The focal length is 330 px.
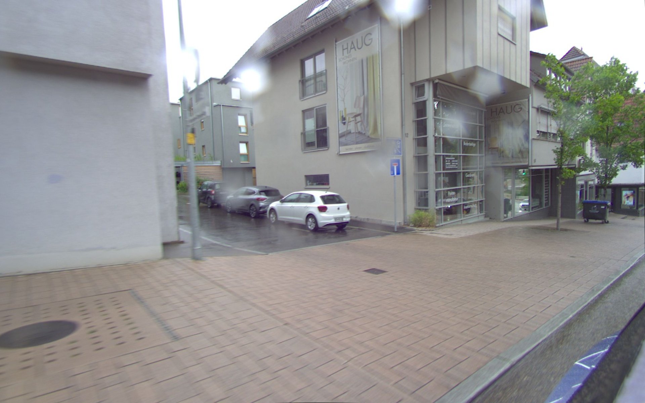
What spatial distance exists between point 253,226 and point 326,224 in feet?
10.2

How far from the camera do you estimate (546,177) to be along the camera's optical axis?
22.0 metres

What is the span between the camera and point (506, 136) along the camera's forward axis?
16867mm

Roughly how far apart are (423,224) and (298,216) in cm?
510

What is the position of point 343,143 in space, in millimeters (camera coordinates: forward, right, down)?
(15794, 1192, -2456)

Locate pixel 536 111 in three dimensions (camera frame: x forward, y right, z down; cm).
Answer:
(1614, 1057, -400)

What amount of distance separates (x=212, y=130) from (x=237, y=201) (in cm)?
2082

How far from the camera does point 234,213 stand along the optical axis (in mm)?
18023

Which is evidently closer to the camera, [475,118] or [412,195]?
[412,195]

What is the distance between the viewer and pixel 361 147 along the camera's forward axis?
587 inches

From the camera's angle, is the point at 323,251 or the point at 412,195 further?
the point at 412,195

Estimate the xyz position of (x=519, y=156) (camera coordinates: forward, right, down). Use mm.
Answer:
(16472, 9948, -1949)

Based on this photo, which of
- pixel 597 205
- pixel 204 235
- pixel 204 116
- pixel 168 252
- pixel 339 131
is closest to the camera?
pixel 204 116

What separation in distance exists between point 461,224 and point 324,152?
286 inches

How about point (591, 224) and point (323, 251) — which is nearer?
point (323, 251)

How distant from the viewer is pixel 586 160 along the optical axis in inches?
825

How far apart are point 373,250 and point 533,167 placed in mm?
16477

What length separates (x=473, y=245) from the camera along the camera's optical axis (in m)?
9.77

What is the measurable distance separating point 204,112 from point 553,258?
8574 millimetres

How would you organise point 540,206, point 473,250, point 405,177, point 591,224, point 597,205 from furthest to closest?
1. point 540,206
2. point 597,205
3. point 591,224
4. point 405,177
5. point 473,250

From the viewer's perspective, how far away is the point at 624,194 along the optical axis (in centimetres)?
2846

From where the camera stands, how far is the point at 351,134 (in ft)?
50.4

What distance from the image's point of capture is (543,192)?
922 inches
